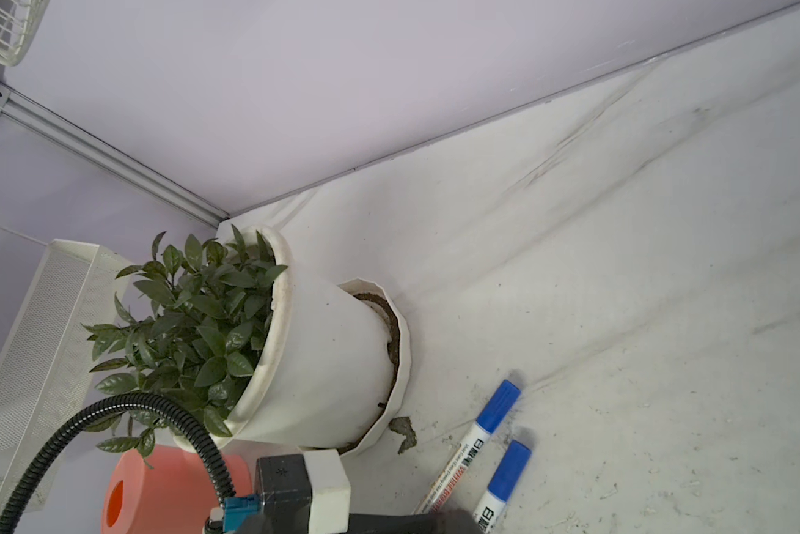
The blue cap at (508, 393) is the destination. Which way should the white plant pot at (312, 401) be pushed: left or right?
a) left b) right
b
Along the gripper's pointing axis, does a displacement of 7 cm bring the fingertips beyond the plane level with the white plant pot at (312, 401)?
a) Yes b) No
b
